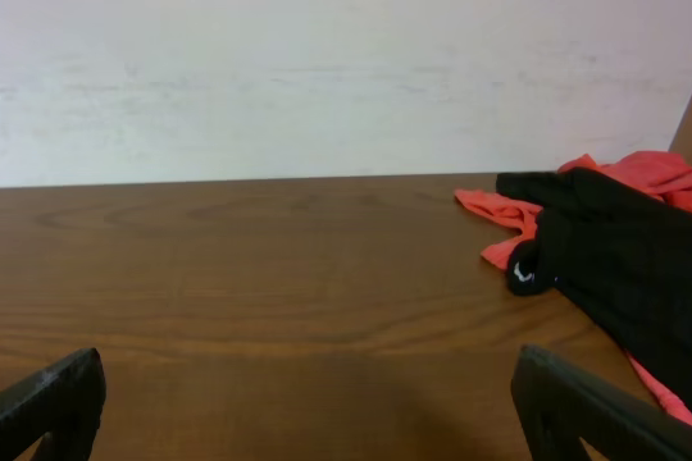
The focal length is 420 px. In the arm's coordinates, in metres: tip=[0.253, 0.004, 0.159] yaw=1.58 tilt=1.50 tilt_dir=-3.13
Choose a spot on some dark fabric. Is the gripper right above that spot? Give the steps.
Dark fabric: at (623, 250)
Spot straight below the gripper: below the image
Offset right in the image ≈ 0.281 m
Offset up in the image ≈ 0.254 m
Image right, in the arm's axes = (cos(yaw), sin(yaw)) = (cos(1.58), sin(1.58)) = (-0.009, 1.000)
Image up, in the arm's axes = (-sin(yaw), cos(yaw)) = (-1.000, -0.009)
Move = offset right × image right + offset up × image up = 0.281 × (-0.009, 1.000) + 0.254 × (-1.000, -0.009) = (-0.257, 0.279) m
New position = tip + move = (0.253, 0.004) + (-0.257, 0.279) = (-0.004, 0.283) m
Length of the move = √((-0.257)² + 0.279²) = 0.379 m
Lined up (within 0.02 m)? 0.379 ≥ 0.02, so no
